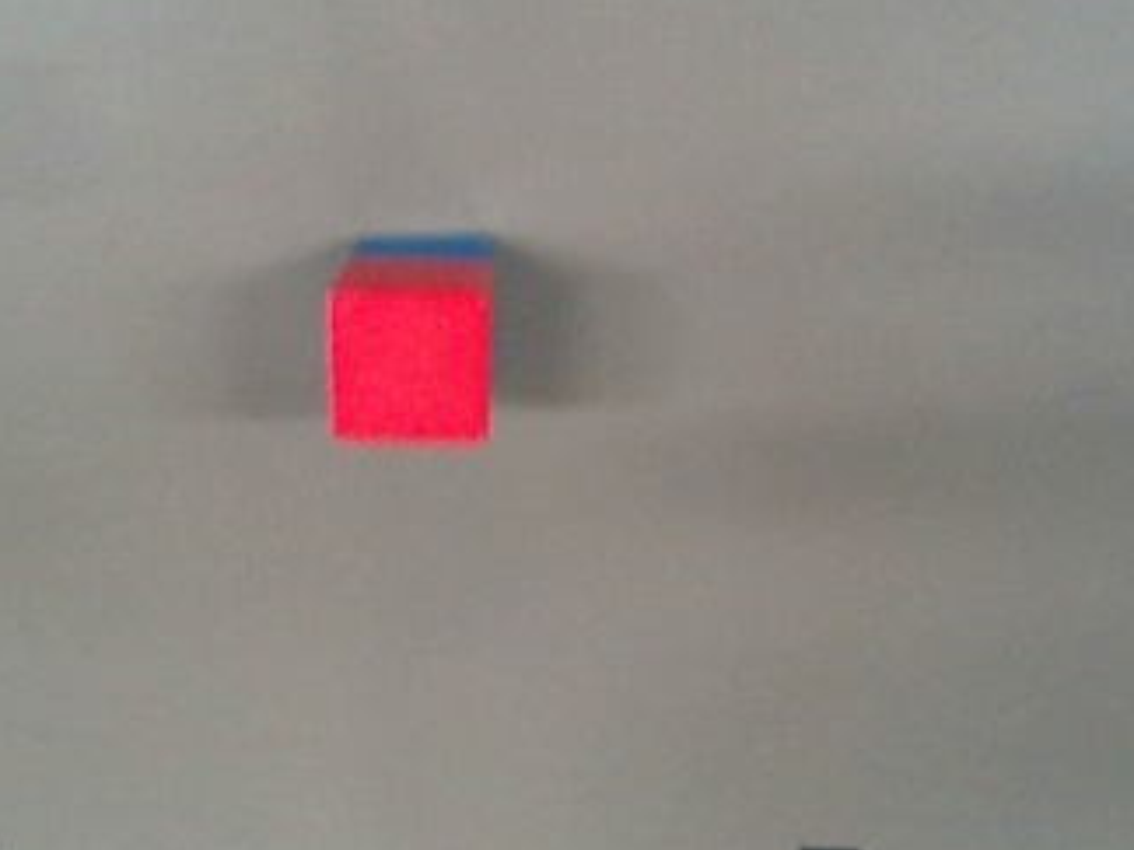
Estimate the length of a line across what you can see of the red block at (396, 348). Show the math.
Actual span ~ 4.9 cm
Endpoints: (330, 348), (491, 348)
Span in the image = 491 - 330 = 161 px
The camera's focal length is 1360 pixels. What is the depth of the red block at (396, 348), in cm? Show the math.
Depth = focal length * actual span / span in the image = 1360 * 4.9 / 161 = 41.4 cm
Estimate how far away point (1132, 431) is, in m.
0.52
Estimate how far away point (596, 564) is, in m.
0.54
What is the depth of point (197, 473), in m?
0.53
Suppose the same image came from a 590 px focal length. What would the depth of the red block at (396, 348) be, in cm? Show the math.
Depth = focal length * actual span / span in the image = 590 * 4.9 / 161 = 18.0 cm
